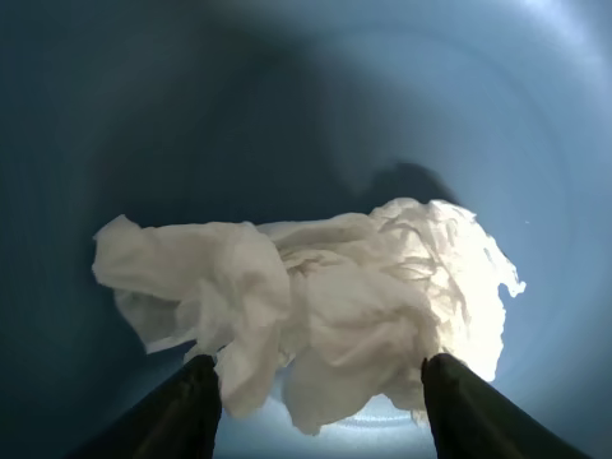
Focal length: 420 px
(1) Is the white tissue at <351, 293> on the gripper's line, within 2 inches? Return JSON.
Solution: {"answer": true}
(2) How far back from the lens is the white tissue at <351, 293> (inches)? Roughly is fine. Return JSON.
Solution: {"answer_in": 4}
